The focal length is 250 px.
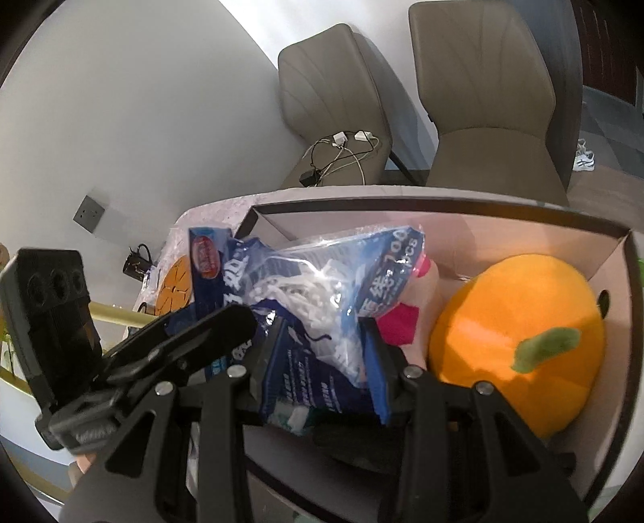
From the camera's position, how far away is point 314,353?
0.115 meters

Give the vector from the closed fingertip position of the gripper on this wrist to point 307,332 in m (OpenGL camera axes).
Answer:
(-0.009, 0.003, 0.016)

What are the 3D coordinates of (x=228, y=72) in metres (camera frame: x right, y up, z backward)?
(-0.381, 0.743, -0.699)

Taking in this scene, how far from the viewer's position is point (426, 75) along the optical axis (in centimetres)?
54.9

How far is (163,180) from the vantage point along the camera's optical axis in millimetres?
636

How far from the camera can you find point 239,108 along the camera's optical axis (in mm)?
793

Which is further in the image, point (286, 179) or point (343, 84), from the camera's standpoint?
point (286, 179)

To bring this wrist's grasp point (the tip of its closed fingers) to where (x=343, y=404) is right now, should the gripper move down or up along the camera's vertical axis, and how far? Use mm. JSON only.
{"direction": "down", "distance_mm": 37}

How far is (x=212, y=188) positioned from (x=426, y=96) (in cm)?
79.0

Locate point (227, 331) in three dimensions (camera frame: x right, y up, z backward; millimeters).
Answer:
(-43, -31, -100)

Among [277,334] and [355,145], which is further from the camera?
[355,145]

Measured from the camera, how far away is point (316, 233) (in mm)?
231

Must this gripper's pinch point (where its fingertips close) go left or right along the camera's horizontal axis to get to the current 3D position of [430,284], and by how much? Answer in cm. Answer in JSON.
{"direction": "right", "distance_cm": 7.3}

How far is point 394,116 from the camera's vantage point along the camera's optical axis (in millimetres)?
928

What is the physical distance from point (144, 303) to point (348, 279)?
605mm

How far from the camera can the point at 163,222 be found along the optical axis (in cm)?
66.3

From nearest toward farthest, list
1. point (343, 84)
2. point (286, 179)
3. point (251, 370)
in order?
point (251, 370)
point (343, 84)
point (286, 179)

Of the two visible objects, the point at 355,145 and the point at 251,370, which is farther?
the point at 355,145

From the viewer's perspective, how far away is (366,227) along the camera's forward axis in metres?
0.190

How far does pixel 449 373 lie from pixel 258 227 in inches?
8.26

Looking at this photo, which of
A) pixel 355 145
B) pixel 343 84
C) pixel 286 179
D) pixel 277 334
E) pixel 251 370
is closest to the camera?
pixel 251 370

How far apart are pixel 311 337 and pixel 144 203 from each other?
76.6 centimetres

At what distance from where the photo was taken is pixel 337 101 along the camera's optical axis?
810 mm

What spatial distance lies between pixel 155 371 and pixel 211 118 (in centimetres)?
91.8

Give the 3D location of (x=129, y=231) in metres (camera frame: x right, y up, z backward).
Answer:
(-0.594, 0.090, -0.571)

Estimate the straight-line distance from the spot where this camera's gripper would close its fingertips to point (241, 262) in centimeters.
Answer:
6.4

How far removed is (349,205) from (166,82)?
859 millimetres
